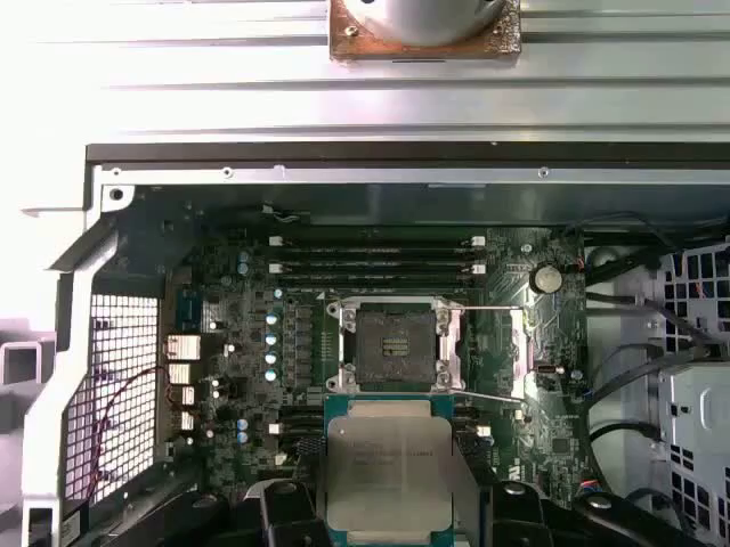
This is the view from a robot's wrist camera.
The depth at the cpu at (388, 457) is six inches.
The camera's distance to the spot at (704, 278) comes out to twelve inches.
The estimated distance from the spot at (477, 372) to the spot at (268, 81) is eleven inches.
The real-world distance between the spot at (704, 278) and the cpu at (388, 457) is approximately eleven inches.
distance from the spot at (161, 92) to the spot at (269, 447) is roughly twelve inches
